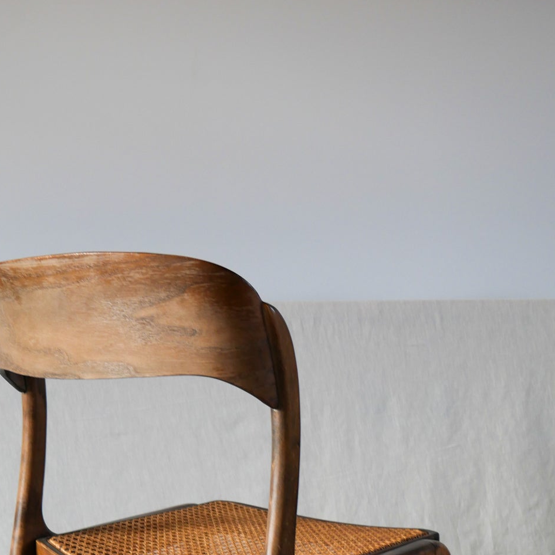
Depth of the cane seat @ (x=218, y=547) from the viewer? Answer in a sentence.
In this image, the depth of the cane seat @ (x=218, y=547) is roughly 168cm.

